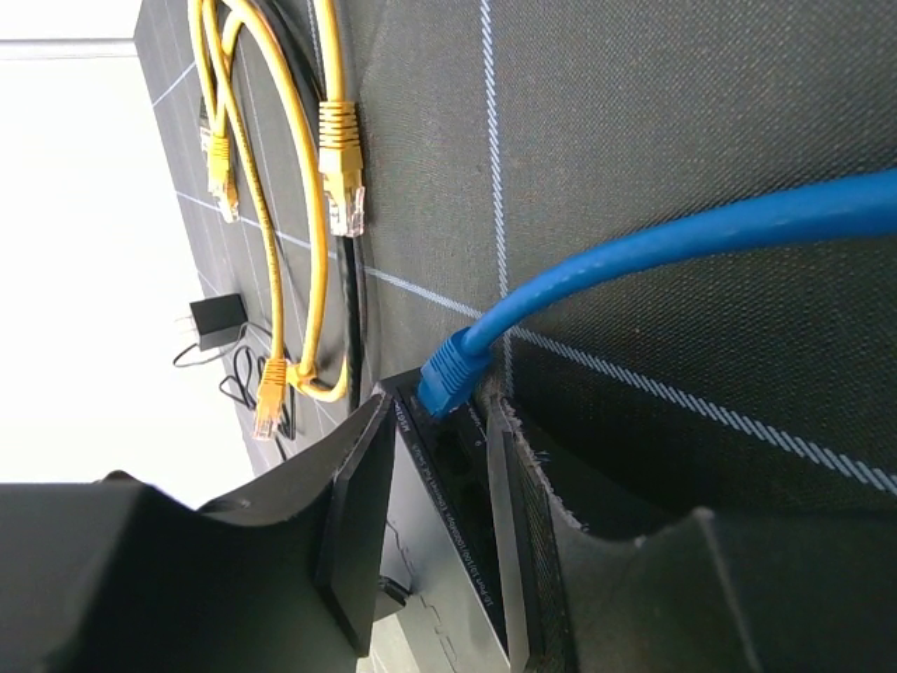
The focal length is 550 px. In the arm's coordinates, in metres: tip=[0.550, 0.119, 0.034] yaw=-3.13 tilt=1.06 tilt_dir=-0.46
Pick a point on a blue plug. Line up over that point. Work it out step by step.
Blue plug: pixel (452, 376)
Where the gripper would land: (440, 402)
Gap right in the picture: about 0.008 m
Gap up in the picture: about 0.013 m
Picture right, in the arm's axes = (cos(yaw), sin(yaw)) = (cos(-3.13), sin(-3.13)) = (-1.000, -0.012)
Picture up, in the arm's axes = (-sin(yaw), cos(yaw)) = (0.012, -1.000)
Move = gap right * picture right + gap up * picture up = 0.008 * (-1.000, -0.012) + 0.013 * (0.012, -1.000) = (-0.008, -0.013) m
Target = tip + move = (0.550, 0.119) + (-0.008, -0.013) = (0.542, 0.106) m
Distance to move = sqrt((-0.008)^2 + (-0.013)^2) = 0.015 m
Lined up to begin with (within 0.02 m)? 0.015 < 0.02, so yes
